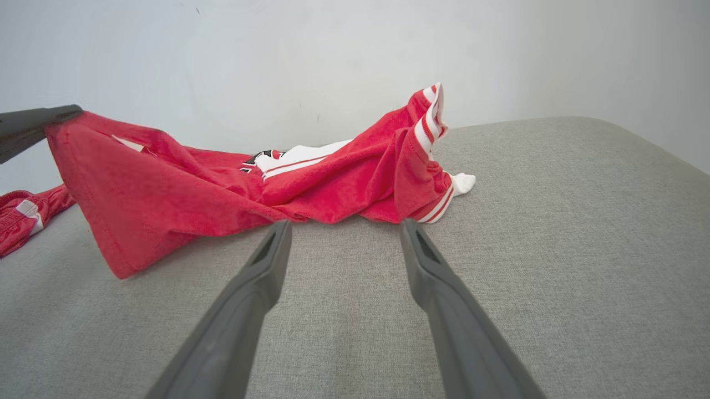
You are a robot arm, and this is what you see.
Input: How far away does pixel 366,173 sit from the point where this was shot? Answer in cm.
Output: It's roughly 24.8 centimetres from the lens.
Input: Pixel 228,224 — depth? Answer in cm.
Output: Looks like 27.3 centimetres.
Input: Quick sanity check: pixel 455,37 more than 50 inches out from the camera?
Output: No
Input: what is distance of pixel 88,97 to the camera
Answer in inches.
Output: Its depth is about 24.2 inches.
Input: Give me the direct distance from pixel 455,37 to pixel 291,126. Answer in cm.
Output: 38.2 centimetres or so.
